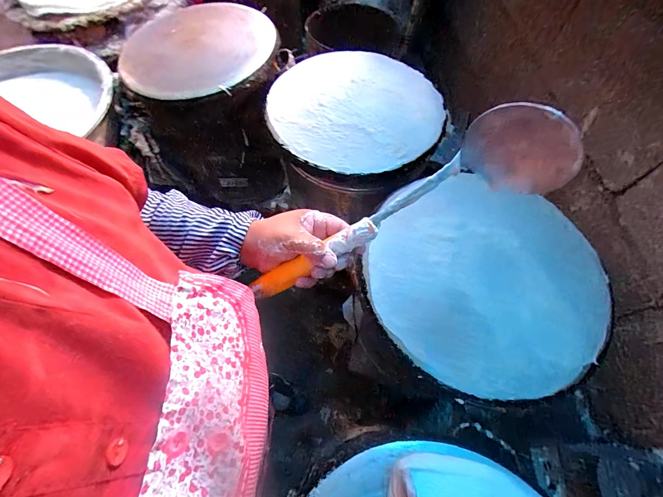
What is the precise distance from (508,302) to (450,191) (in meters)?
0.211

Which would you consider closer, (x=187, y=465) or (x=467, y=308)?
(x=187, y=465)

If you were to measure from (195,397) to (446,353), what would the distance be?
335mm

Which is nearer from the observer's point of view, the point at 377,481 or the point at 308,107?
the point at 377,481

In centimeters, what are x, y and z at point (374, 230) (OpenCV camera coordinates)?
(4.4, -1.8, 31.1)

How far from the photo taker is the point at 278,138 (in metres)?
0.615

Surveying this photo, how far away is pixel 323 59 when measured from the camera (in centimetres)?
71.3

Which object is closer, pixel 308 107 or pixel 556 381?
pixel 556 381

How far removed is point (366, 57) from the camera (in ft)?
2.407

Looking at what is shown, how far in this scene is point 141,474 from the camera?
0.163 m

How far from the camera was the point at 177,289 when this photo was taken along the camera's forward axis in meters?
0.217

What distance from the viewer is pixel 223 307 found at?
0.243 m

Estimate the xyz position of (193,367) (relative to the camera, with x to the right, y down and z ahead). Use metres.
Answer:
(-0.091, 0.078, 0.201)

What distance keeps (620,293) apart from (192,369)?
69.8cm

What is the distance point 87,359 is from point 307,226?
8.42 inches

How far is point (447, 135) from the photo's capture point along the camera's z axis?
0.638m

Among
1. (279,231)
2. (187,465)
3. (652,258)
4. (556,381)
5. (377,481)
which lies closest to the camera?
(187,465)

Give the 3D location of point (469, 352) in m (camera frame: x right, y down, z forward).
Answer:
(0.189, 0.143, 0.417)

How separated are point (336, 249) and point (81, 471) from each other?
0.776ft

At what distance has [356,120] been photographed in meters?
0.620

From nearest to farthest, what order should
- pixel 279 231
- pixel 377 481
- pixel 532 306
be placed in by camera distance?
pixel 279 231 < pixel 377 481 < pixel 532 306

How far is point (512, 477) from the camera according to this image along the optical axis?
0.361 m

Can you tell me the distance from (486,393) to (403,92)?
0.600m
